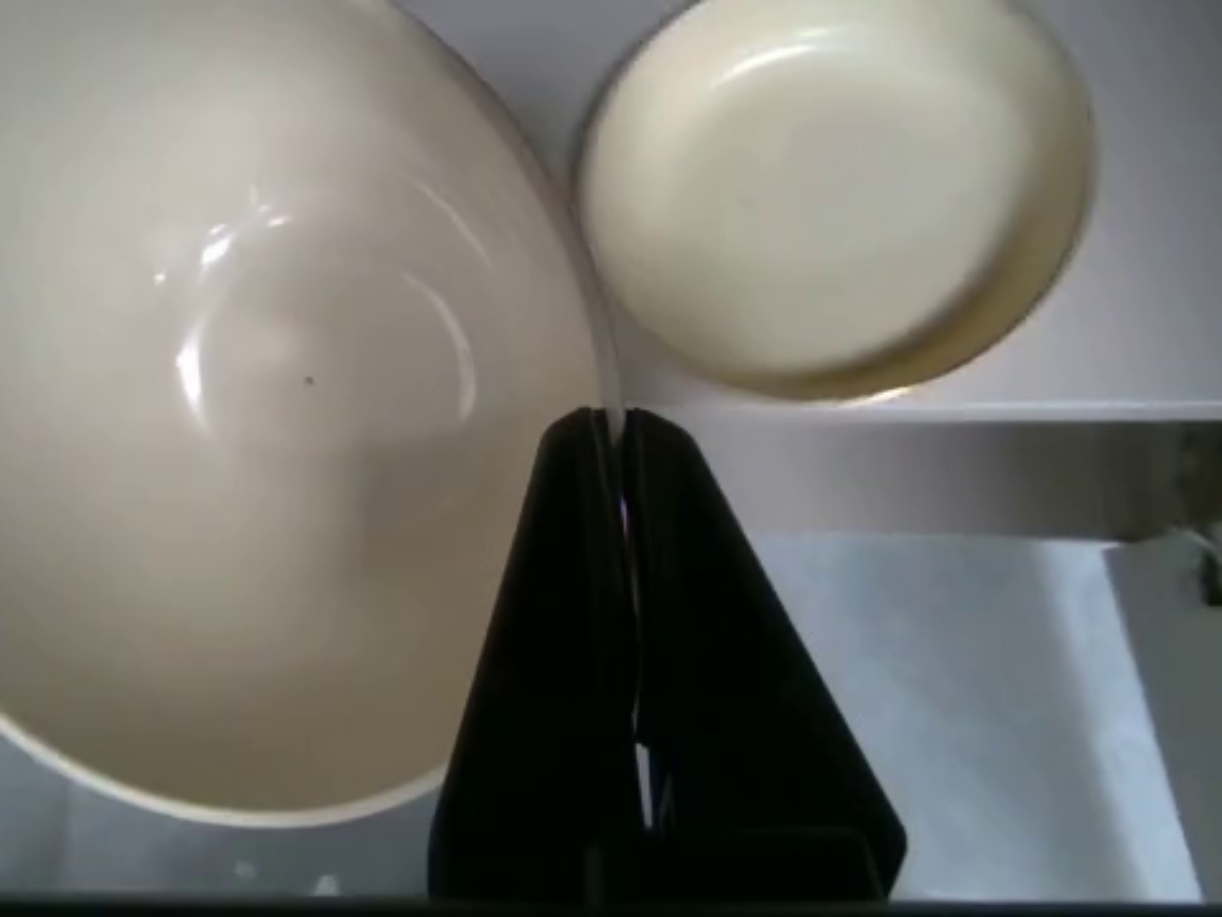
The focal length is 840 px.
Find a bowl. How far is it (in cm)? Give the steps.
Location: (838, 164)
Edges: (581, 199), (1088, 199)
Span in the image = 1088 − 581 = 507 px
Physical span ≈ 15.6 cm
Depth = focal length × physical span / span in the image = 840 × 15.6 / 507 = 25.8 cm
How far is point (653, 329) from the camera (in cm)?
28.1
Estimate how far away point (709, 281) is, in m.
0.28
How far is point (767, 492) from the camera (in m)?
0.56
